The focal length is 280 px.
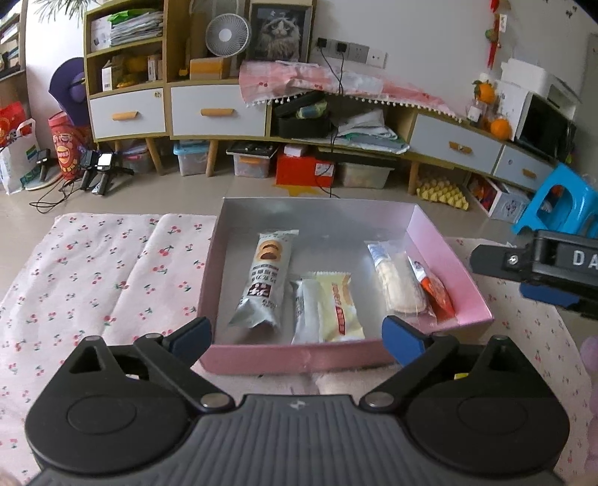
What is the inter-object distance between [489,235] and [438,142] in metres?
0.48

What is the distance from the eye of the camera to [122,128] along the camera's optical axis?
2.879 feet

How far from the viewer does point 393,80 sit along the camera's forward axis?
97.3 cm

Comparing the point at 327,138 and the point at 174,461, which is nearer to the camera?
the point at 174,461

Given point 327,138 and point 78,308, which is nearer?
point 78,308

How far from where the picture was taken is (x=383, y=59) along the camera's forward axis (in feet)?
3.16

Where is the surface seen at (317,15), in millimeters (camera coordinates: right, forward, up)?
(89, 834, 992)

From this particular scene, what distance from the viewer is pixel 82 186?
0.93 m

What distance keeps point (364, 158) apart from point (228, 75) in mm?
615

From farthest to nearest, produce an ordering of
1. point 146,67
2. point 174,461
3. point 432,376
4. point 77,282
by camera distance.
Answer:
point 146,67, point 77,282, point 432,376, point 174,461

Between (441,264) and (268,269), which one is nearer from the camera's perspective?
(268,269)

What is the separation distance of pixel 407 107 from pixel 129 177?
120.9cm

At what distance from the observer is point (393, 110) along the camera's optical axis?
1.02 meters

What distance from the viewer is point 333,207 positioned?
33.7 cm

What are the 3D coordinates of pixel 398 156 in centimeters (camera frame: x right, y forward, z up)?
(40.7, 100.5, 38.6)

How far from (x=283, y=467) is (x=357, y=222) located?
13.03 inches

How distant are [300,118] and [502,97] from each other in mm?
979

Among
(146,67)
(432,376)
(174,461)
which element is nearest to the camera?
(174,461)

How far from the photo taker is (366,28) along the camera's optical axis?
2.848ft

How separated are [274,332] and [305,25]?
1174mm

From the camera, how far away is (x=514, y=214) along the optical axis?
1.11m

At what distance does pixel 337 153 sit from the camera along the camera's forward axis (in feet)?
3.31

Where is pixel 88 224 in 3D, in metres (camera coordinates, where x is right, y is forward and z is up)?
(-0.301, 0.317, 0.043)
